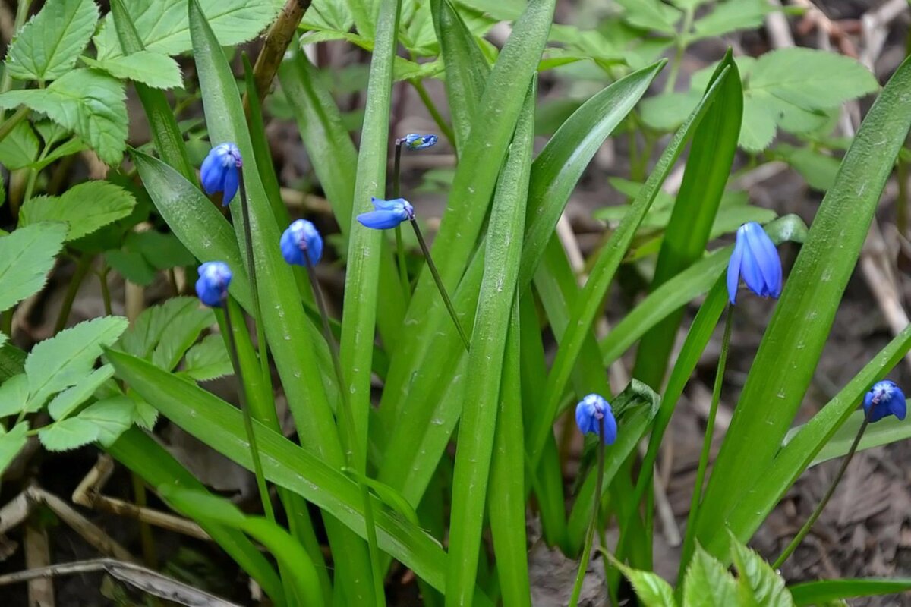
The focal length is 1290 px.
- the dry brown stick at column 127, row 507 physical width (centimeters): 0.5
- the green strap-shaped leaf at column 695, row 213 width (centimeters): 1.3
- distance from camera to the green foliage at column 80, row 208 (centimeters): 39.1
